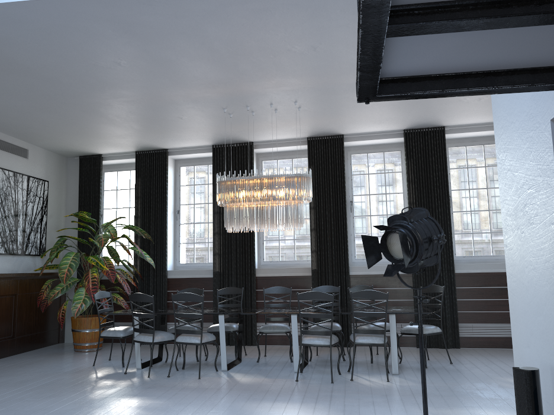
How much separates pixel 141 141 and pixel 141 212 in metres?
1.29

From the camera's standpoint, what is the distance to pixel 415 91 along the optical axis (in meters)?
2.14

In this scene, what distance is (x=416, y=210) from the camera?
3.29 m

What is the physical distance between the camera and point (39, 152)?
8.78 m

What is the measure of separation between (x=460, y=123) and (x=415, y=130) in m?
0.65

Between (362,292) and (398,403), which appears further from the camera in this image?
(362,292)

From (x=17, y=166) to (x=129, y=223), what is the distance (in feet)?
7.16

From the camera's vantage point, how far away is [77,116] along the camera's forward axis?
23.2ft

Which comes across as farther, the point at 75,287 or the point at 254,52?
the point at 75,287

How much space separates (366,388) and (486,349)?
3.10m

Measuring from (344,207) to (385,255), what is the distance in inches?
198

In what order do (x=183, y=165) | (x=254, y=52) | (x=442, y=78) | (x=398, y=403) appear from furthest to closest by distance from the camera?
(x=183, y=165) > (x=254, y=52) > (x=398, y=403) > (x=442, y=78)

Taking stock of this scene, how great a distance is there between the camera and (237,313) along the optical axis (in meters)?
6.25

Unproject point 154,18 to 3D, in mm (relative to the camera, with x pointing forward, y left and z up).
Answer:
(4355, 1033, 1590)

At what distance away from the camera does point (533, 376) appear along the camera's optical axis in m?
2.55

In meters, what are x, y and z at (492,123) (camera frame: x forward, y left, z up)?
(7.85, -3.24, 1.26)

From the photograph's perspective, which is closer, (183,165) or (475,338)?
(475,338)

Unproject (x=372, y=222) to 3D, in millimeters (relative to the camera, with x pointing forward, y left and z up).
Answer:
(8551, -1556, -244)

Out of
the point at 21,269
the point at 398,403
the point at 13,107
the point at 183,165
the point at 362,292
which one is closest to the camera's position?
the point at 398,403

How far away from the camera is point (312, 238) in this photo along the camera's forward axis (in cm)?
833

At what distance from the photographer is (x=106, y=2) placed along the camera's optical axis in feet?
13.3

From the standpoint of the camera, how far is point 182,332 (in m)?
6.10

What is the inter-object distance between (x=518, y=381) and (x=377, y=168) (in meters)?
6.23
